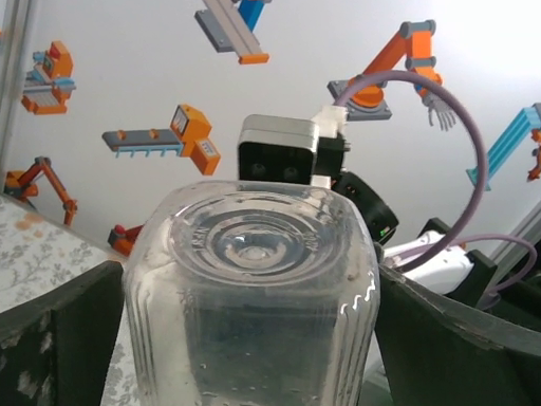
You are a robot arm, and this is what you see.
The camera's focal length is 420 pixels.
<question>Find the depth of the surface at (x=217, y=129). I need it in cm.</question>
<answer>80.6</answer>
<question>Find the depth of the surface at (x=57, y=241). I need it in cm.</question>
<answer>81.7</answer>
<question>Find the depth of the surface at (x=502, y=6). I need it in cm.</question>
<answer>67.7</answer>
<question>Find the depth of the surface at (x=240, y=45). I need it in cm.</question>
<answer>74.2</answer>
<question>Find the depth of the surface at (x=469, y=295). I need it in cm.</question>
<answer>49.7</answer>
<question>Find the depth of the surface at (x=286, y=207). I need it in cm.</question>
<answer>13.3</answer>
